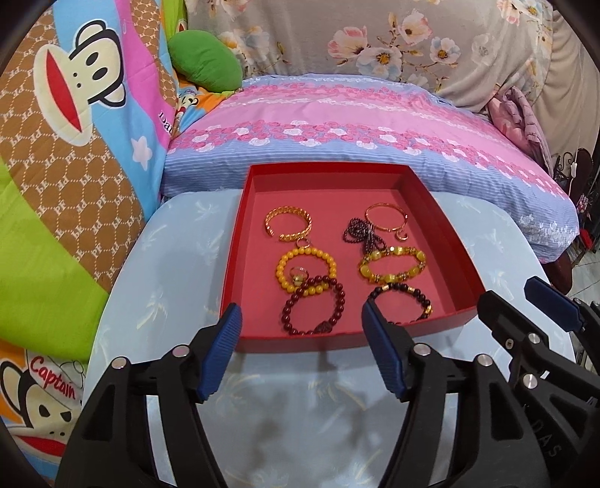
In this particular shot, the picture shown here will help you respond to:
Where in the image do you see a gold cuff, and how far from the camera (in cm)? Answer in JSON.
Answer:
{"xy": [289, 224], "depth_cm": 29.4}

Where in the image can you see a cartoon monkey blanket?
[74,113]

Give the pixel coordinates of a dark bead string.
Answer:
(362, 237)

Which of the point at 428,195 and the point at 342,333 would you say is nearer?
the point at 342,333

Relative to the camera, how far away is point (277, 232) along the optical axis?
0.284 metres

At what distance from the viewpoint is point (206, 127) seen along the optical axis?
45.3 centimetres

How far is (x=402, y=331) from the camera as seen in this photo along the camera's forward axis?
0.276ft

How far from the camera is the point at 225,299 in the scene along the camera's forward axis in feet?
0.578

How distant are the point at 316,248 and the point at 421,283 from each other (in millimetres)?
129

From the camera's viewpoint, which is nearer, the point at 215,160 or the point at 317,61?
the point at 215,160

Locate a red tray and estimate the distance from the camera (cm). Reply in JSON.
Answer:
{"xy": [239, 232], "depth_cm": 23.9}

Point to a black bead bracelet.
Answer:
(403,300)

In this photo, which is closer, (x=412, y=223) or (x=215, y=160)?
(x=412, y=223)

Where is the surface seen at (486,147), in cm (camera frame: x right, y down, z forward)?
(56.9, -29.2, 48.4)

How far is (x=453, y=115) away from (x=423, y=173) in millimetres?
665

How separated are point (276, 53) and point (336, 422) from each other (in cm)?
118.8

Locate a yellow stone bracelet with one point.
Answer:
[392,264]

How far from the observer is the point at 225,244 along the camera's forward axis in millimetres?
274

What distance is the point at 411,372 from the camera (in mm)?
64

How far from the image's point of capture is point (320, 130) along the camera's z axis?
42.3 centimetres

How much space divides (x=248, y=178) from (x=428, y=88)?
1.130 metres

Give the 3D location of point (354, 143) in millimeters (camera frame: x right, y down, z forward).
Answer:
(100, -185, 389)

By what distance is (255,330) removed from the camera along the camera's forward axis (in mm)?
201
